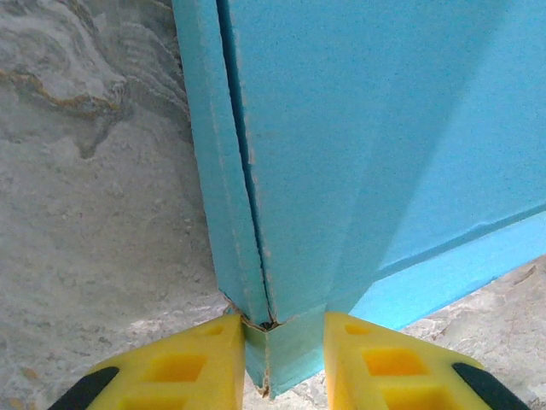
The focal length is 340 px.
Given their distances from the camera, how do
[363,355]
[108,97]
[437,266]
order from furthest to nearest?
[437,266], [108,97], [363,355]

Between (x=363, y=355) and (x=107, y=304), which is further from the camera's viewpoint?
(x=107, y=304)

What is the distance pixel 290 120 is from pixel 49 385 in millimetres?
100

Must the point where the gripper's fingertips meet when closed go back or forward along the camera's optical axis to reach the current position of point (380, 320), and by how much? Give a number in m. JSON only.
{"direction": "forward", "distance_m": 0.019}

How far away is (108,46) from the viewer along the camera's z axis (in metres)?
0.09

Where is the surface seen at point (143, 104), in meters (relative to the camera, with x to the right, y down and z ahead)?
(-0.037, -0.028, 0.092)

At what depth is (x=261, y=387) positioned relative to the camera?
101 mm

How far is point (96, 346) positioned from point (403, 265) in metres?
0.10

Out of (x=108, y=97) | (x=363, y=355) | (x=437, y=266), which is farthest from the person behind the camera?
(x=437, y=266)

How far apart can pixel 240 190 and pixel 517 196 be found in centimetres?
10.8

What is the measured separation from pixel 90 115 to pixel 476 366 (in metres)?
0.10

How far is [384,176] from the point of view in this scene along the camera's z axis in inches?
3.69

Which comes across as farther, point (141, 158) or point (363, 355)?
point (141, 158)

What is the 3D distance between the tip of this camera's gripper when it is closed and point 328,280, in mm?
19

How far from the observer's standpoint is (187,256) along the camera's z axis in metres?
0.11

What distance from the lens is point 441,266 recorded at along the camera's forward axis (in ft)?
0.38

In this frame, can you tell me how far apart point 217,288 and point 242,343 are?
0.03m

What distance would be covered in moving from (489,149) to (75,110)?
12.5 centimetres

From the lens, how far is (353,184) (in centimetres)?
9.0

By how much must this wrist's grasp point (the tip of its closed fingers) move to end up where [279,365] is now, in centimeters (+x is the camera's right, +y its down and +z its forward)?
(-0.1, 1.1, 0.3)

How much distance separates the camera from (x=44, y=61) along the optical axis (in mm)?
80

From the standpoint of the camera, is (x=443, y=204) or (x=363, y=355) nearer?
(x=363, y=355)

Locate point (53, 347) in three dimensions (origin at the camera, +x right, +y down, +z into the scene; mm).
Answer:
(-63, 40, 93)

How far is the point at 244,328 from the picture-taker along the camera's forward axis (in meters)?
0.09

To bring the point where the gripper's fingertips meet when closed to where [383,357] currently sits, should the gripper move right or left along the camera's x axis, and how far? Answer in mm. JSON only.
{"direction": "right", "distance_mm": 21}

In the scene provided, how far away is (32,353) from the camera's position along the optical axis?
3.59 inches

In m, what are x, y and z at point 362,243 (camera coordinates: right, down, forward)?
(0.024, 0.011, 0.096)
